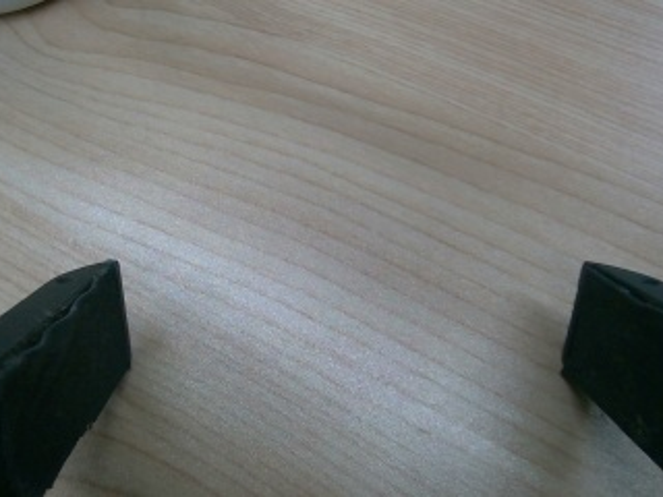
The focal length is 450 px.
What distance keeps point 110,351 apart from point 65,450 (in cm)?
1.7

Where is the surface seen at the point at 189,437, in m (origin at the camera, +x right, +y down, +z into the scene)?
(-0.028, 0.038, 0.088)

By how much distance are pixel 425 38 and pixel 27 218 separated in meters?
0.124

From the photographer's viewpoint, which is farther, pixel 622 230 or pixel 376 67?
pixel 376 67

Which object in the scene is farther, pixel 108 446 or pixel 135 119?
pixel 135 119

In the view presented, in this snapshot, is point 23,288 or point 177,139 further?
point 177,139

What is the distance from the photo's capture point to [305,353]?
97mm

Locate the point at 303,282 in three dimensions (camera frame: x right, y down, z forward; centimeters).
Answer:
(-0.7, 0.8, 10.4)

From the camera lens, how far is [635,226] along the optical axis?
11.3cm

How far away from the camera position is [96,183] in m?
0.113

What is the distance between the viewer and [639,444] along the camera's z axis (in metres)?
0.072

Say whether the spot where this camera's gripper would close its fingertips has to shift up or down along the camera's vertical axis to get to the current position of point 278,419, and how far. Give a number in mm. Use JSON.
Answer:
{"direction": "down", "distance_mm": 28}

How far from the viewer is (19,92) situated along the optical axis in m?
0.126

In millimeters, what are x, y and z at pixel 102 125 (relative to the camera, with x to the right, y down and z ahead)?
(-64, -34, 122)

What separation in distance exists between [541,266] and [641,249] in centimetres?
2.5

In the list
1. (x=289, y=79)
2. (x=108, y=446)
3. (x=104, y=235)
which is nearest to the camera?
(x=108, y=446)

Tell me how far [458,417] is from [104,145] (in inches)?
4.34

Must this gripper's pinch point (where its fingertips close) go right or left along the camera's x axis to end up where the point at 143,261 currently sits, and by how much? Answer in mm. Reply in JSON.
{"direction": "left", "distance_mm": 47}

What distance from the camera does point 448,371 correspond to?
97mm

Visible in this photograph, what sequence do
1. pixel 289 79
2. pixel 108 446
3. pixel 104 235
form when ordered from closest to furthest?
pixel 108 446, pixel 104 235, pixel 289 79

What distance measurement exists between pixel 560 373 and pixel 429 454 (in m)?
0.033

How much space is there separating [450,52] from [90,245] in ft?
0.381

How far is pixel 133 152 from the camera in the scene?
118mm

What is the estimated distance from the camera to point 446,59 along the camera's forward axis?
0.137 metres

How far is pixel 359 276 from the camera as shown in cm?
10.5

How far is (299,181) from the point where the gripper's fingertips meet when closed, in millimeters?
26

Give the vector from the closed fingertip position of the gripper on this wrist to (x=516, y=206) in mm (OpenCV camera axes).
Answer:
(44, -17, 2)
